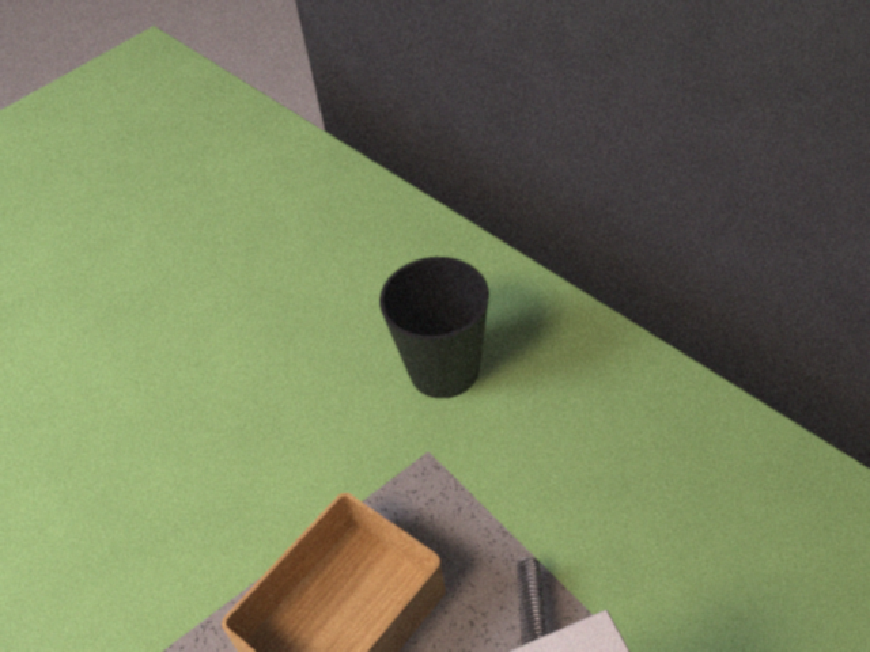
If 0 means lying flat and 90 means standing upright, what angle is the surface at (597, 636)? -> 0°
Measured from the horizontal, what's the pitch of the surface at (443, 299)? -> 82°
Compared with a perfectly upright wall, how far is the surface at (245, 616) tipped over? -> 0°
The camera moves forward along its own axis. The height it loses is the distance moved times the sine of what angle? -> 50°
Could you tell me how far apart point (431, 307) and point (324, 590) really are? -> 22.4 cm
